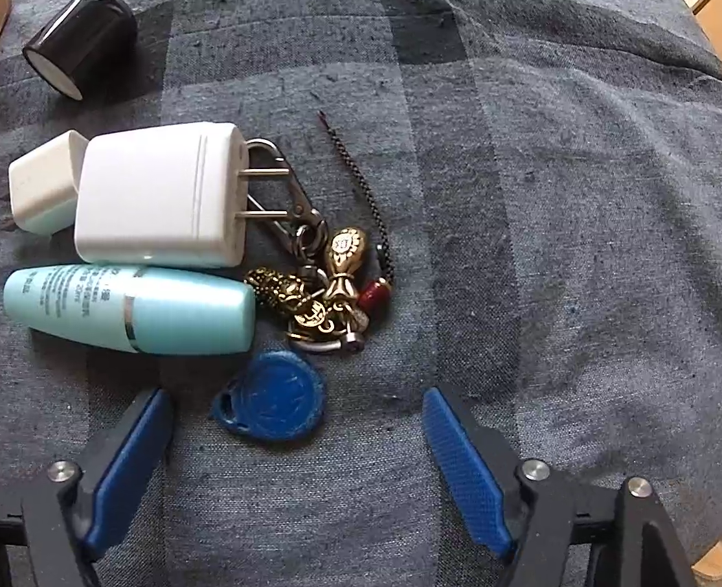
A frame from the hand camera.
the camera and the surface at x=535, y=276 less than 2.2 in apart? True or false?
False
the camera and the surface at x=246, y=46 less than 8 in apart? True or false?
True
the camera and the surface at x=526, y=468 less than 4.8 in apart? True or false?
True
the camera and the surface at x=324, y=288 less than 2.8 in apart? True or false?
False
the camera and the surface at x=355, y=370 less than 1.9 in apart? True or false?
False
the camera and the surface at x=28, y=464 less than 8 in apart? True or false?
True
